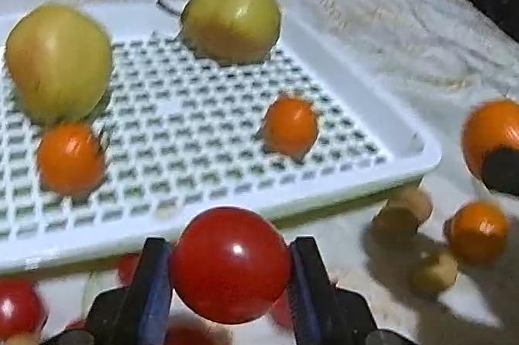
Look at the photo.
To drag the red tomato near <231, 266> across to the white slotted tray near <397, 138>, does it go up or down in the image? up
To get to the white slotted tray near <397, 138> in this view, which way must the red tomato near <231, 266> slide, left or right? right
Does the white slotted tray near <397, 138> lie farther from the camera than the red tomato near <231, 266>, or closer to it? farther
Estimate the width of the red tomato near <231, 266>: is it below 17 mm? no
